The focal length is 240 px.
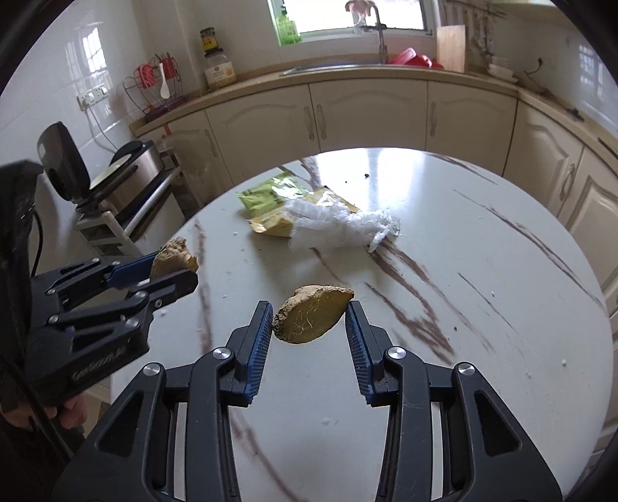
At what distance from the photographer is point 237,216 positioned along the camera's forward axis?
0.281 meters

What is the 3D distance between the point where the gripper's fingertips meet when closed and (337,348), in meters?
0.047

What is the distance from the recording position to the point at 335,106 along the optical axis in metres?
0.722

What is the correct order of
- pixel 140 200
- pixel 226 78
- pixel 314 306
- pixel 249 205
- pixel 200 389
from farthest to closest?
pixel 226 78 → pixel 140 200 → pixel 249 205 → pixel 314 306 → pixel 200 389

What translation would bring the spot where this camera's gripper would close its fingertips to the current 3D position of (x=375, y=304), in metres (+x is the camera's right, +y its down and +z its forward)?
(0.052, 0.006, 0.044)

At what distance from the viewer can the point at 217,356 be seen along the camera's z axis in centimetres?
7.2

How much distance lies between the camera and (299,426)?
0.122 meters

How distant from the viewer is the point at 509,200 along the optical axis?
21.9cm

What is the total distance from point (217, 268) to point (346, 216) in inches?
5.31

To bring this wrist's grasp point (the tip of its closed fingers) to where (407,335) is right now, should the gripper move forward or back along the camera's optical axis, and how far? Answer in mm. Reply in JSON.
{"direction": "forward", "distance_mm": 22}

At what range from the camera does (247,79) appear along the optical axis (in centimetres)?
101.8

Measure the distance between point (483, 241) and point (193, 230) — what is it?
1.099 feet

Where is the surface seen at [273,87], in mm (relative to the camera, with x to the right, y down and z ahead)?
(-115, -558, 686)

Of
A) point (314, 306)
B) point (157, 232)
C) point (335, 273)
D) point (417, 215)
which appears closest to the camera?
point (314, 306)

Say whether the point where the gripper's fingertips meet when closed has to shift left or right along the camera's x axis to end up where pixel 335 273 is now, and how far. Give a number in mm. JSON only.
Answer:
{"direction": "right", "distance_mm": 23}

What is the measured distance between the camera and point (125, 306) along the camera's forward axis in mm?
103

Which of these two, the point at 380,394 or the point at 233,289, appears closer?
the point at 380,394

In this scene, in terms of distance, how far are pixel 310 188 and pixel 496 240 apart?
0.738 ft

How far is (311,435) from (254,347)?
0.091 metres

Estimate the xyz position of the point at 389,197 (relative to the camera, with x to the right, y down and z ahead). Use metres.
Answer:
(0.093, -0.058, 0.255)

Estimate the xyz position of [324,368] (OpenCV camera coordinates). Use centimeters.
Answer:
(1.2, 8.1, 14.8)

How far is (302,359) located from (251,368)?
0.299ft

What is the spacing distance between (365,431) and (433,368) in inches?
3.19

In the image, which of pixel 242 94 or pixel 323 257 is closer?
pixel 323 257

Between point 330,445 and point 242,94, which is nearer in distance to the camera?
point 330,445

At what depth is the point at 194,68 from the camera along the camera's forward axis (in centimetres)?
88.3

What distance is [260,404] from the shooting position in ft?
0.446
